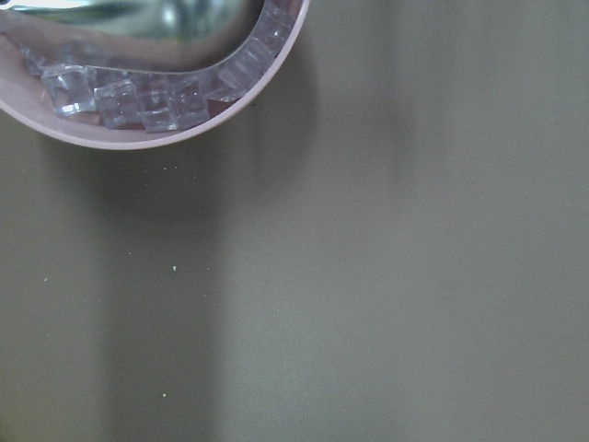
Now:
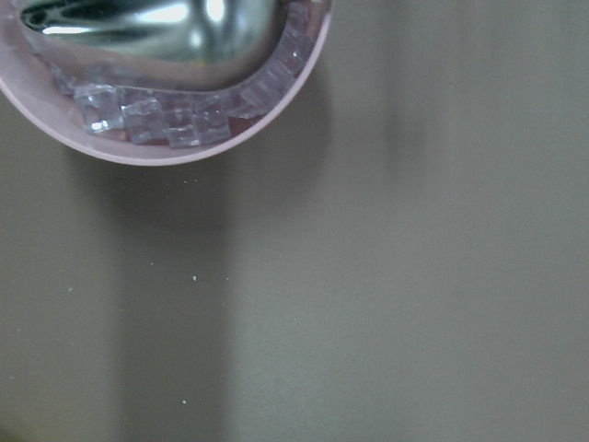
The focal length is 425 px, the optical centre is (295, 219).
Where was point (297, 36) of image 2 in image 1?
[279, 14]
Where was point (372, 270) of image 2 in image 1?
[358, 260]
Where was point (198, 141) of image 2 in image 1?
[175, 125]
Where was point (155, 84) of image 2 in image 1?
[128, 64]
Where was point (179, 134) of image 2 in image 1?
[155, 118]
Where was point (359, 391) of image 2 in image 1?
[344, 384]
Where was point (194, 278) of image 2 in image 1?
[174, 268]
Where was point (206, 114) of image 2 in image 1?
[183, 97]
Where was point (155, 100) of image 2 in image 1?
[129, 82]
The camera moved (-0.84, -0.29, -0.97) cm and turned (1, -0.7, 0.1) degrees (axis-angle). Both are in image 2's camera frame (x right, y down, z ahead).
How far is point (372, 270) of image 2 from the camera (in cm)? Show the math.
Match in image 1: (358, 260)
Lens distortion: small
Without the rotation = (358, 260) rotated by (-1, 0.7, -0.1) degrees = (364, 267)
Parallax in x = 364 - 372 = -8 px, too small to triangulate
Depth by eye ≈ 32.7 cm
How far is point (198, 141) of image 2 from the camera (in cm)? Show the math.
Match in image 1: (175, 125)
Lens distortion: small
Without the rotation = (175, 125) rotated by (-1, 0.7, -0.1) degrees = (181, 133)
Parallax in x = 181 - 198 = -17 px
Pixels from centre = 181 - 295 = -114 px
Depth = (focal length × move right - pixels from centre × move ahead) / parallax = (425 × (-0.84) - (-114) × (-0.97)) / (-17) = (-357 - 110.58) / (-17) = -467.58 / (-17) = 27.5 cm
